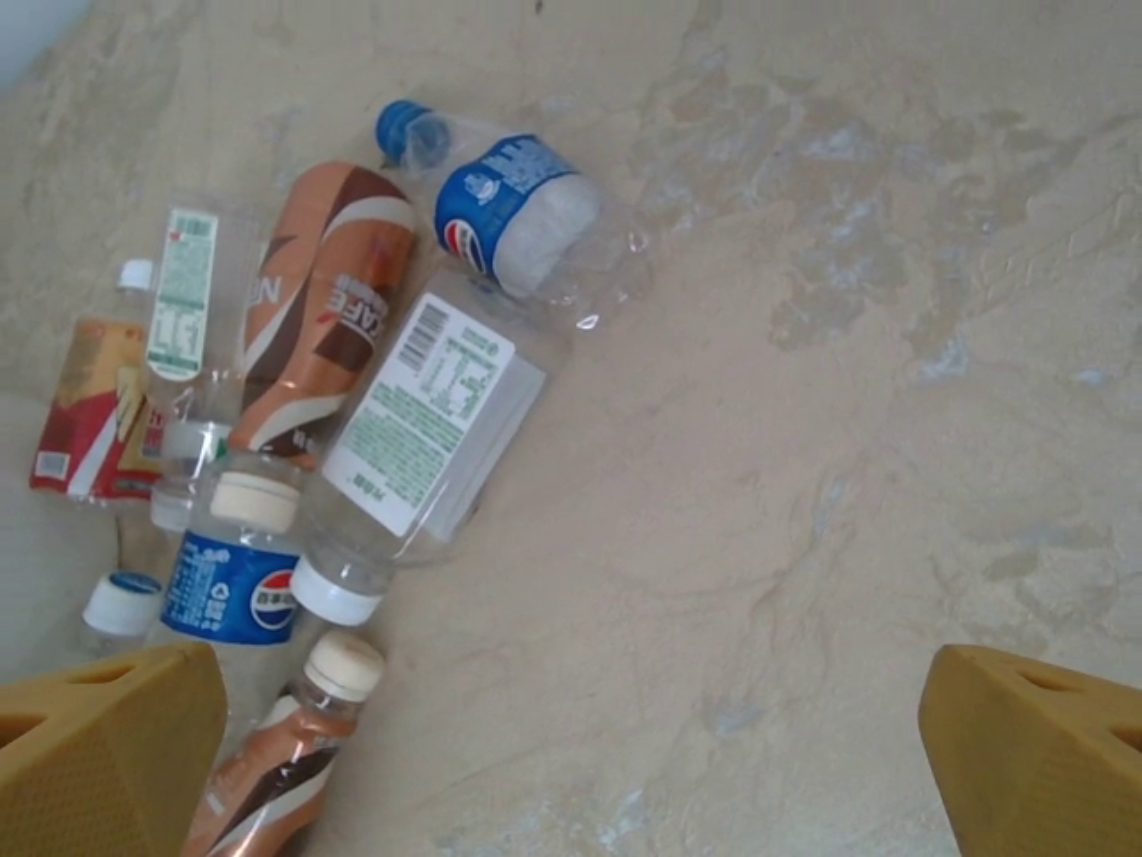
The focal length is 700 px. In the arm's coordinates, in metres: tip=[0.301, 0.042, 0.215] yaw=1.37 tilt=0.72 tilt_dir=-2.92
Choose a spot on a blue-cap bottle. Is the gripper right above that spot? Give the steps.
Blue-cap bottle: pixel (507, 206)
Going straight down, the gripper lands at: (745, 594)
Error right in the image ≈ -0.083 m
Error up in the image ≈ 0.156 m
Image right, in the arm's axes = (cos(yaw), sin(yaw)) = (cos(1.37), sin(1.37)) = (0.199, 0.980)
Image up, in the arm's axes = (-sin(yaw), cos(yaw)) = (-0.980, 0.199)
Move = error right · image right + error up · image up = -0.083 · (0.199, 0.980) + 0.156 · (-0.980, 0.199) = (-0.169, -0.050) m
Target = tip + move = (0.301, 0.042) + (-0.169, -0.050) = (0.132, -0.008) m
Length of the move = √((-0.169)² + (-0.050)²) = 0.176 m
Lined up (within 0.02 m)? 0.176 ≥ 0.02, so no
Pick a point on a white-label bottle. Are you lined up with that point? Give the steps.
White-label bottle: pixel (429, 429)
Going straight down, the gripper lands at: (745, 594)
Error right in the image ≈ -0.122 m
Error up in the image ≈ 0.067 m
Image right, in the arm's axes = (cos(yaw), sin(yaw)) = (cos(1.37), sin(1.37)) = (0.199, 0.980)
Image up, in the arm's axes = (-sin(yaw), cos(yaw)) = (-0.980, 0.199)
Move = error right · image right + error up · image up = -0.122 · (0.199, 0.980) + 0.067 · (-0.980, 0.199) = (-0.090, -0.106) m
Target = tip + move = (0.301, 0.042) + (-0.090, -0.106) = (0.211, -0.064) m
Length of the move = √((-0.090)² + (-0.106)²) = 0.139 m
Lined up (within 0.02 m)? 0.139 ≥ 0.02, so no
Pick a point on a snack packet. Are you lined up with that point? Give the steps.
Snack packet: pixel (97, 413)
Going straight down, the gripper lands at: (745, 594)
Error right in the image ≈ -0.297 m
Error up in the image ≈ 0.082 m
Image right, in the arm's axes = (cos(yaw), sin(yaw)) = (cos(1.37), sin(1.37)) = (0.199, 0.980)
Image up, in the arm's axes = (-sin(yaw), cos(yaw)) = (-0.980, 0.199)
Move = error right · image right + error up · image up = -0.297 · (0.199, 0.980) + 0.082 · (-0.980, 0.199) = (-0.139, -0.275) m
Target = tip + move = (0.301, 0.042) + (-0.139, -0.275) = (0.162, -0.233) m
Length of the move = √((-0.139)² + (-0.275)²) = 0.308 m
Lined up (within 0.02 m)? 0.308 ≥ 0.02, so no
